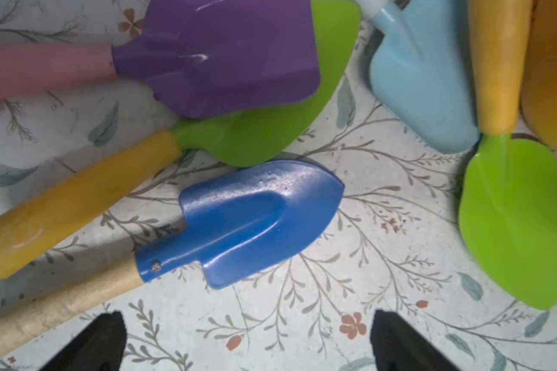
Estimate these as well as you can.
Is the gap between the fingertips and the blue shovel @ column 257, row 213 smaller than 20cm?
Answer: yep
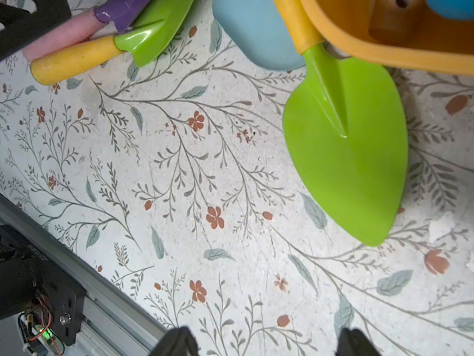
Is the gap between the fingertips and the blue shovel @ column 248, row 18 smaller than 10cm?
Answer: nope
